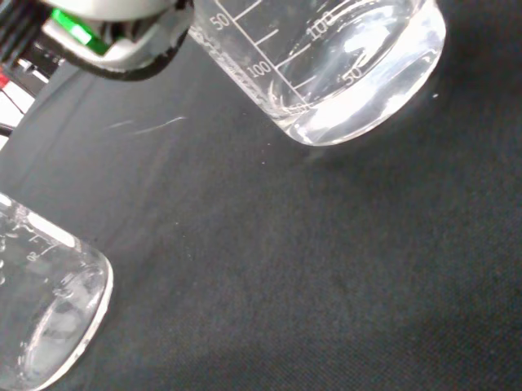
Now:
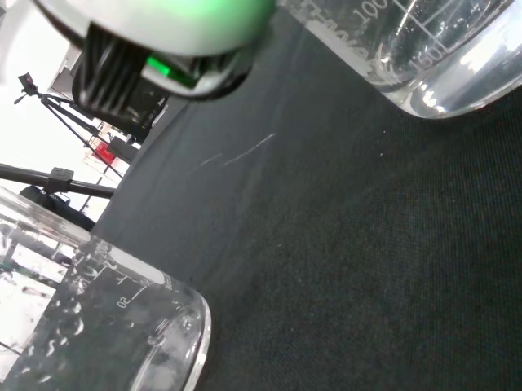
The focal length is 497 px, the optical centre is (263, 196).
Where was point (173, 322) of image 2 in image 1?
[77, 277]
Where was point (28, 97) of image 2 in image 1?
out of view
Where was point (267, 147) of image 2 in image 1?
[175, 129]
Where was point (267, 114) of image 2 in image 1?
[179, 95]
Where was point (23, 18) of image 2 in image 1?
out of view
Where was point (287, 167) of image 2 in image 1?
[191, 154]
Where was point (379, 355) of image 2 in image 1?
[236, 317]
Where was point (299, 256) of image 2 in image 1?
[191, 235]
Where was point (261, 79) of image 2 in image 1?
[176, 54]
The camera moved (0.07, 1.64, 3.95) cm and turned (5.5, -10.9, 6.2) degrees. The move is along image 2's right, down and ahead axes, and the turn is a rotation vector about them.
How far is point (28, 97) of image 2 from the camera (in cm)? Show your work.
In image 1: out of view, so can't triangulate
Depth ≈ 381.7 cm
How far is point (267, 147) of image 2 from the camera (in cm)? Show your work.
In image 1: (175, 129)
Lens distortion: small
With the camera's turn undone = (175, 129) rotated by (-5.5, 10.9, -6.2) degrees = (267, 182)
Parallax in y = 182 - 147 = 35 px
Pixels from centre = 182 - 196 = -14 px
Depth = (focal length · move down - pixels from centre · move ahead) / parallax = (497 · 1.64 - (-14) · 3.95) / 35 = (815.08 - (-55.3)) / 35 = 870.38 / 35 = 24.9 cm
